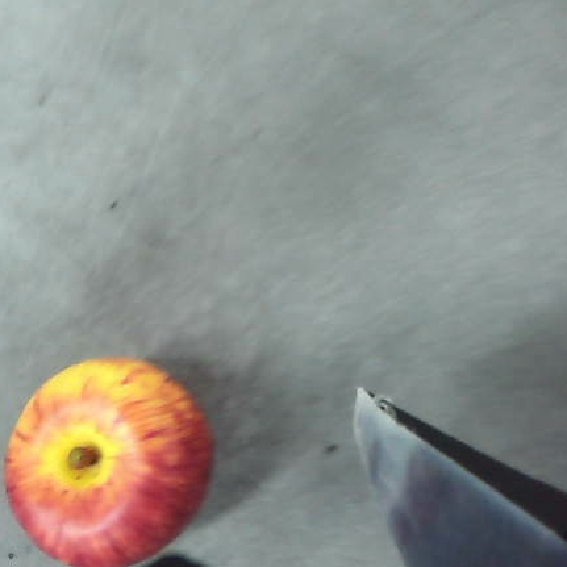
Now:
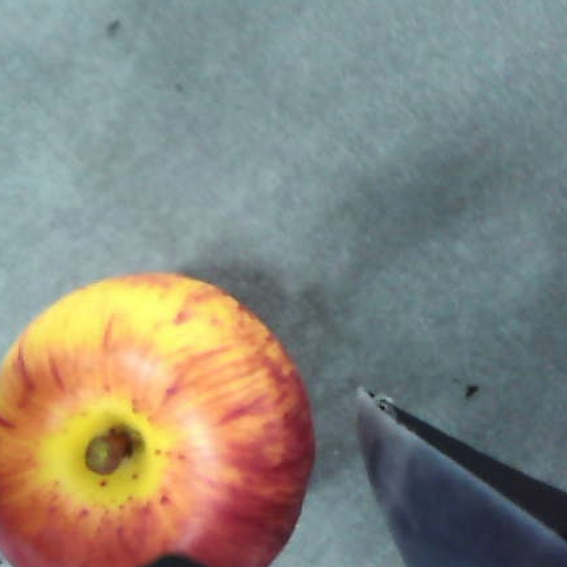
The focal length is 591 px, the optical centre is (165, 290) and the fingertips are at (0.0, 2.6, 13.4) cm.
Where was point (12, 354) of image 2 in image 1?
[32, 400]
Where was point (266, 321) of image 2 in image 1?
[190, 391]
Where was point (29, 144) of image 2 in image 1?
[55, 273]
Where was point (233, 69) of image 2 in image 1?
[186, 233]
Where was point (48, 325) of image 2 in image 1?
[53, 383]
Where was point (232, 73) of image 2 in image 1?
[186, 236]
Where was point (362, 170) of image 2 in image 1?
[263, 301]
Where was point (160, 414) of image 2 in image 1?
[110, 434]
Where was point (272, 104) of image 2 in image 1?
[209, 256]
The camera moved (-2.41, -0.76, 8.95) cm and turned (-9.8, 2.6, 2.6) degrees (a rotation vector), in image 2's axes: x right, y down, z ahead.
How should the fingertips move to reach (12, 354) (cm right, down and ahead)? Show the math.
Same point in image 1: (32, 400)
Lens distortion: small
Corrected for the turn = (32, 400) rotated by (9.8, -2.6, -2.6) degrees = (9, 305)
Shift in y = 305 − 354 = -49 px
Pixels from centre = 305 − 290 = 15 px
Depth = (focal length × move down − pixels from centre × move ahead) ÷ shift = (591 × (-0.76) − 15 × 8.95) ÷ (-49) = (-449.16 − 134.25) ÷ (-49) = -583.41 ÷ (-49) = 11.9 cm
Right of the camera = (x − centre x) × depth ÷ focal length = (12 − 165) × 11.9 ÷ 591 = -3.1 cm
Down from the camera = (y − centre y) × depth ÷ focal length = (354 − 290) × 11.9 ÷ 591 = 1.3 cm
Offset = (right, down, depth) − fingertips = (-3.1, 1.3, 11.9) − (0.0, 2.6, 13.4) = (-3.1, -1.3, -1.5) cm
If I closed now, would that point be between the fingertips? maybe
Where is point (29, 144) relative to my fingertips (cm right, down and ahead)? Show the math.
Same point in image 1: (55, 273)
Lens distortion: small
Corrected for the turn = (55, 273) rotated by (9.8, -2.6, -2.6) degrees = (22, 176)
Shift in y = 176 − 144 = 32 px
Pixels from centre = 176 − 290 = -114 px
Depth = (focal length × move down − pixels from centre × move ahead) ÷ shift = (591 × (-0.76) − (-114) × 8.95) ÷ 32 = (-449.16 − (-1020.3)) ÷ 32 = 571.14 ÷ 32 = 17.8 cm
Right of the camera = (x − centre x) × depth ÷ focal length = (29 − 165) × 17.8 ÷ 591 = -4.1 cm
Down from the camera = (y − centre y) × depth ÷ focal length = (144 − 290) × 17.8 ÷ 591 = -4.4 cm
Offset = (right, down, depth) − fingertips = (-4.1, -4.4, 17.8) − (0.0, 2.6, 13.4) = (-4.1, -7.0, 4.4) cm
If I closed now, would that point be between the fingertips? no
